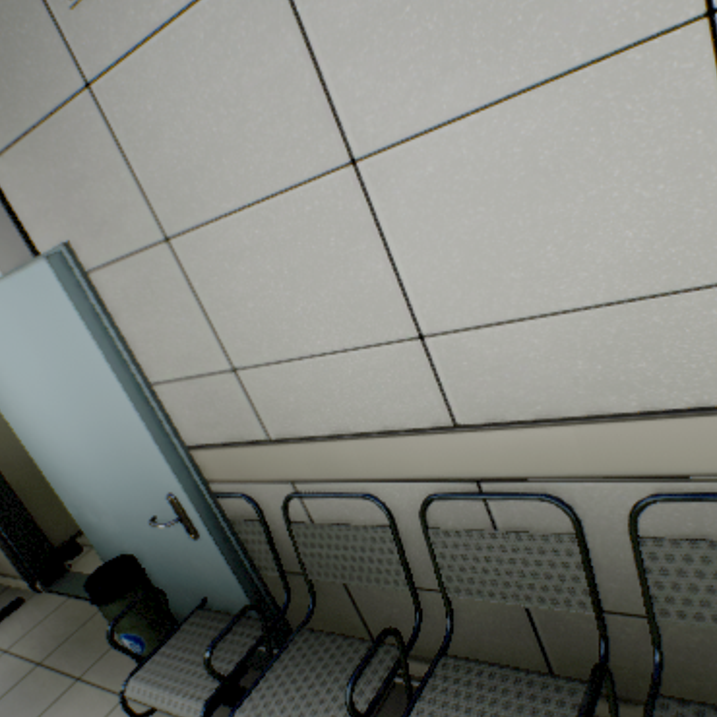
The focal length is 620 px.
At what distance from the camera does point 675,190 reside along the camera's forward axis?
1.21 meters

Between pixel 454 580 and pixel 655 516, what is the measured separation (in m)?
0.69

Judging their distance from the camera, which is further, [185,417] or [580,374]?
[185,417]

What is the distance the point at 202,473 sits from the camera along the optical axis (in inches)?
95.0

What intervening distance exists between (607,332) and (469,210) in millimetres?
430

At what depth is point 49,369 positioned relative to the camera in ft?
8.55

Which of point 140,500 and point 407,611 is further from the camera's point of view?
point 140,500

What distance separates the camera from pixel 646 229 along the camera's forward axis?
4.16ft

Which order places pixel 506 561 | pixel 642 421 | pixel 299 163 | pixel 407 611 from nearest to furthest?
pixel 642 421 < pixel 299 163 < pixel 506 561 < pixel 407 611

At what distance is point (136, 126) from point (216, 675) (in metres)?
1.81

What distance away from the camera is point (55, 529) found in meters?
4.96

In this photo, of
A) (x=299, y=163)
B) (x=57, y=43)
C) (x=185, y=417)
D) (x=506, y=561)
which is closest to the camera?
(x=299, y=163)

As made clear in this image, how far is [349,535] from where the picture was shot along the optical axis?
2202 mm

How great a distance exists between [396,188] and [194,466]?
138 centimetres

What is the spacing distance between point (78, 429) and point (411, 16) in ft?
7.15

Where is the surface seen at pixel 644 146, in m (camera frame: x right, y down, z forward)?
(0.56, -0.41, 1.20)

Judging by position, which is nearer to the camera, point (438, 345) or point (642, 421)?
point (642, 421)

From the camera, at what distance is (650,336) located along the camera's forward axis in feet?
4.46

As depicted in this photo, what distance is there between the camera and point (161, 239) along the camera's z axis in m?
2.13

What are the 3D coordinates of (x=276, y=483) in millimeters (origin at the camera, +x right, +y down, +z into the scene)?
(-316, 499, 2437)

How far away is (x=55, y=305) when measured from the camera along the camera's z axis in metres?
2.28

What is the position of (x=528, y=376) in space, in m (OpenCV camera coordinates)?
(0.44, 0.05, 1.58)

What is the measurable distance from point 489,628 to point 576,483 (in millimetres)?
806
